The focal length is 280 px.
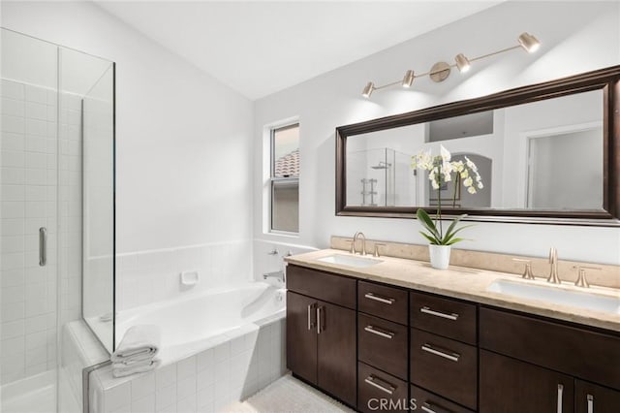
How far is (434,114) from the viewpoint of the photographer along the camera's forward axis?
6.29 feet

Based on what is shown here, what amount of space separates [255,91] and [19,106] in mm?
1874

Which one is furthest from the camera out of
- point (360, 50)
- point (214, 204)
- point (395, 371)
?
point (214, 204)

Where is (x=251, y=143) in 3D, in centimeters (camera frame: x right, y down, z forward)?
(-67, -72, 327)

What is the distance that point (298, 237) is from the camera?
285 cm

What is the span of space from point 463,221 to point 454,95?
0.81 metres

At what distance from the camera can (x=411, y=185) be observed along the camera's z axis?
203 centimetres

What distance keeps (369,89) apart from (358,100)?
0.22 m

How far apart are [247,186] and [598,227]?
2.84 meters

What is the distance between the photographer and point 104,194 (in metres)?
1.80

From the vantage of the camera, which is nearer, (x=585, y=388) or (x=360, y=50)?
(x=585, y=388)

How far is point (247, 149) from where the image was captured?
3.24 metres

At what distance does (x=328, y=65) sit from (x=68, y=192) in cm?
225

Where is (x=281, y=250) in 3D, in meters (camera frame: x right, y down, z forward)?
(-0.30, 0.46, 2.94)

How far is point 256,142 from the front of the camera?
3.28 metres

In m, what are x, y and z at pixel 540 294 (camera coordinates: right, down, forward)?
(1.12, 0.43, 1.38)

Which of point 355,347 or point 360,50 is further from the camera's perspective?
point 360,50

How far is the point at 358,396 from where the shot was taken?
1679mm

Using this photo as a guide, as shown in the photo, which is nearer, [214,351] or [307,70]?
[214,351]

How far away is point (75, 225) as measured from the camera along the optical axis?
206 cm

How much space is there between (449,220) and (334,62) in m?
1.60

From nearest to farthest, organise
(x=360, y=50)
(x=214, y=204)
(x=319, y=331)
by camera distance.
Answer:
1. (x=319, y=331)
2. (x=360, y=50)
3. (x=214, y=204)

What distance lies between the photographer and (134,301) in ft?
7.79
